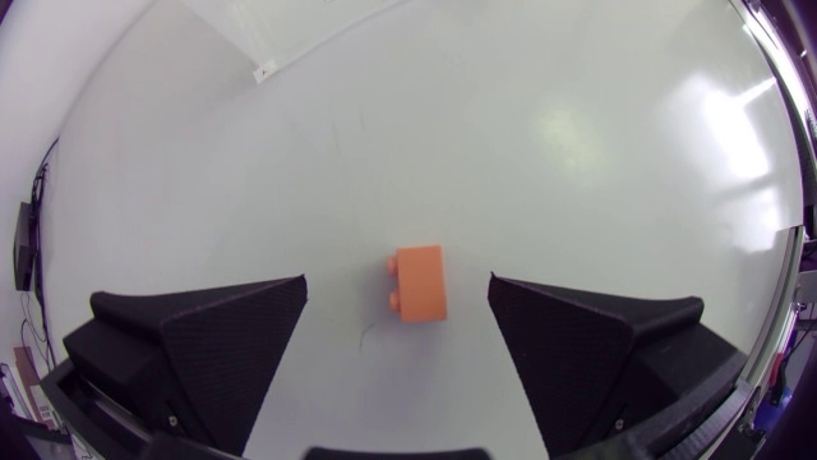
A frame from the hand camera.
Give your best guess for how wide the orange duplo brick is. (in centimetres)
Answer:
2.1
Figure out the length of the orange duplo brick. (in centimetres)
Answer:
3.2
